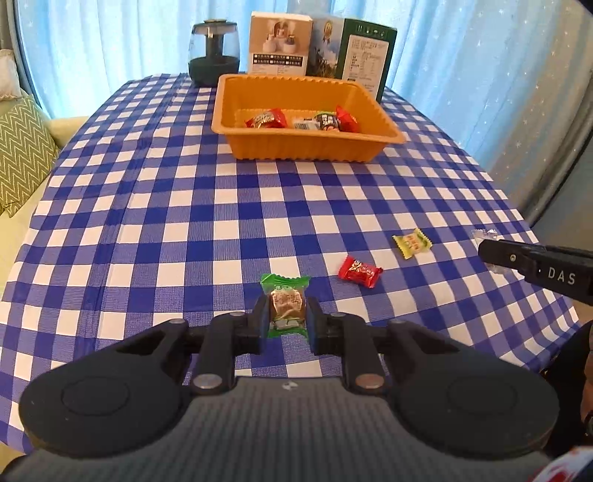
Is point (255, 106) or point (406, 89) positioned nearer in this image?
point (255, 106)

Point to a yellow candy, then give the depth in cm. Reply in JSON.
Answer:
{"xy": [411, 242], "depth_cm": 30.2}

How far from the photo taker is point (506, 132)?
86.5cm

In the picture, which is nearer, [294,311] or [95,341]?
[294,311]

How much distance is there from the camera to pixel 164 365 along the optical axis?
2.56 inches

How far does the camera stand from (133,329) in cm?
20.9

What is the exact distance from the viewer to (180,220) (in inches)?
11.75

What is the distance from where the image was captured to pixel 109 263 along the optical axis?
9.71 inches

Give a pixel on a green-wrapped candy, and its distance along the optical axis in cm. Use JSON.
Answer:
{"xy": [284, 304], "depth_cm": 14.3}

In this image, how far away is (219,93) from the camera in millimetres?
383

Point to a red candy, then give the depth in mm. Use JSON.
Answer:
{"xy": [360, 271], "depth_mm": 260}

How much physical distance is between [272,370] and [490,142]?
1240mm

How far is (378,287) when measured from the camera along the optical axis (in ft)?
0.88

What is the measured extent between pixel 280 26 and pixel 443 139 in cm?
43.4

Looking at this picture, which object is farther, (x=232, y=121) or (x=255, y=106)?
(x=255, y=106)

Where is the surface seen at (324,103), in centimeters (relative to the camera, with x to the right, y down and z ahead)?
(7.1, -25.7, 49.7)

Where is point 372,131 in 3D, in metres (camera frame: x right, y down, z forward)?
(0.142, -0.175, 0.430)

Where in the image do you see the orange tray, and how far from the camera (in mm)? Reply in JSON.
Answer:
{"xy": [303, 147], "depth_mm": 372}

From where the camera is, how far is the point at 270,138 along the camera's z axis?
0.35 meters

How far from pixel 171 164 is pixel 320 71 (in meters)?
0.42

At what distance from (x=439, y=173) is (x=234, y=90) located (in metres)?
0.40
